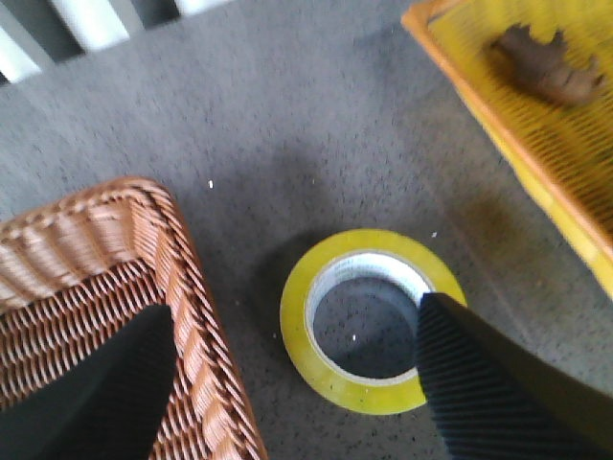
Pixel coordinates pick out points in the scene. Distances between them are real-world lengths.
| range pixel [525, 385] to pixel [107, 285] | 325 millimetres |
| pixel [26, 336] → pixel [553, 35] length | 477 millimetres |
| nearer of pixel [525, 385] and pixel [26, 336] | Pixel [525, 385] |
